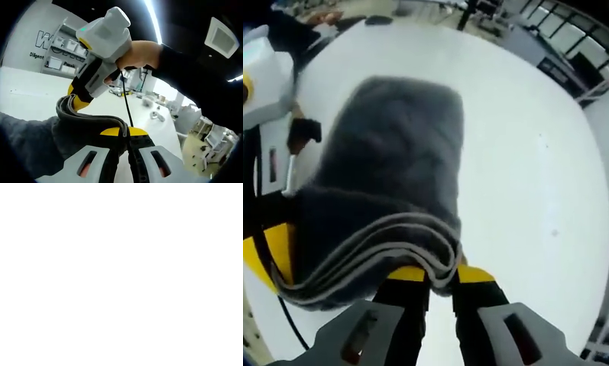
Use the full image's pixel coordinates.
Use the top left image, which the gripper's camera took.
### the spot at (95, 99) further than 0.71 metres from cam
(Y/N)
N

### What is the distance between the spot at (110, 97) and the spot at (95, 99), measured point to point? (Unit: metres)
0.238

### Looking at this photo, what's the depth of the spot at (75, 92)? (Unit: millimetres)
137

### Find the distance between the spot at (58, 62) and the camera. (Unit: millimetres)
1526

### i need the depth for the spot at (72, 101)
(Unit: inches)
5.0

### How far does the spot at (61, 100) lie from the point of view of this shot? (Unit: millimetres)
118

